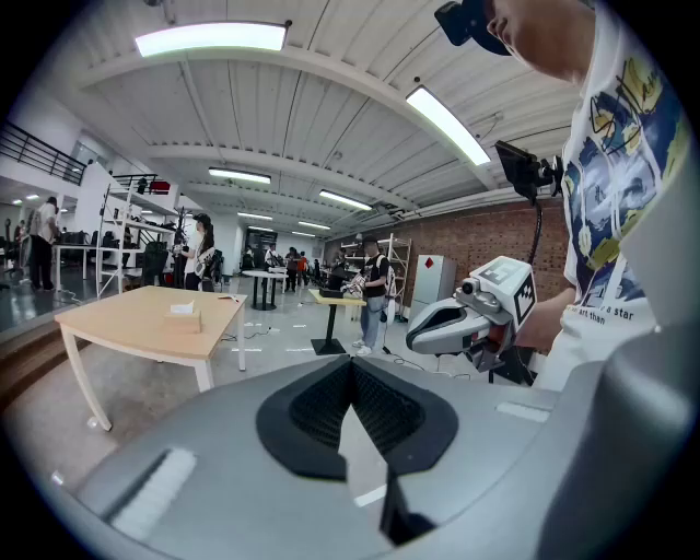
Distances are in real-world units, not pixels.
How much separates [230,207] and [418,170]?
582.6cm

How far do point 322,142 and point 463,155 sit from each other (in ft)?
6.328

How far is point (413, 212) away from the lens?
3.357 metres

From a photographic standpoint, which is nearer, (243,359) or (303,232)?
(243,359)

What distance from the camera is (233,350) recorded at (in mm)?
1634

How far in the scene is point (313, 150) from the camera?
7.203ft

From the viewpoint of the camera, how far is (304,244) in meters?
5.945

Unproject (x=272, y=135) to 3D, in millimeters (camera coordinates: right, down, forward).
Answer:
(-1085, -2064, 1808)

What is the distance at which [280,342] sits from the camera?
2.043 metres

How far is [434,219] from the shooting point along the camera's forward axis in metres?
3.279

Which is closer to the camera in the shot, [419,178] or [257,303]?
[419,178]

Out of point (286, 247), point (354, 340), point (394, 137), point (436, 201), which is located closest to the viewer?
point (394, 137)

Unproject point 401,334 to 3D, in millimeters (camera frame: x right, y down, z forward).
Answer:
(1011, 1063, 2929)

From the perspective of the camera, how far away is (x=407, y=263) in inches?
151.62

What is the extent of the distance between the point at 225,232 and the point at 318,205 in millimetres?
3421

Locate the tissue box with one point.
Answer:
[183,318]

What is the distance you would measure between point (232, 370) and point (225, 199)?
5257 mm

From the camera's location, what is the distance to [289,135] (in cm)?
183.7
